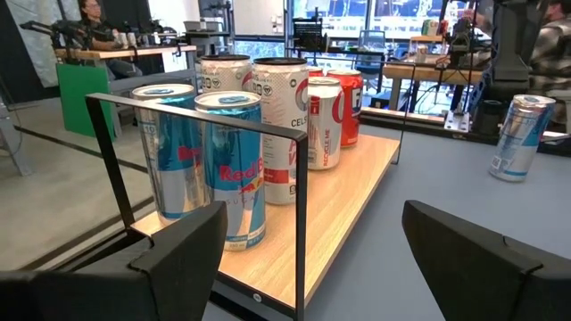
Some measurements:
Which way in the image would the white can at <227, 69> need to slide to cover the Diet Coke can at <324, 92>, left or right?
right
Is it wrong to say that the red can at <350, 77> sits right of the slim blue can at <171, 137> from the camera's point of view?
no
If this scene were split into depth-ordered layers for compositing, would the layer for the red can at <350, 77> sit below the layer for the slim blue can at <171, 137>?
yes
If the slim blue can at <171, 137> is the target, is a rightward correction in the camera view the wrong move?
yes
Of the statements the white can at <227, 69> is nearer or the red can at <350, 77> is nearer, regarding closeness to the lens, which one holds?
the white can is nearer
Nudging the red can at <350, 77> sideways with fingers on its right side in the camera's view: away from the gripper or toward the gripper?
toward the gripper
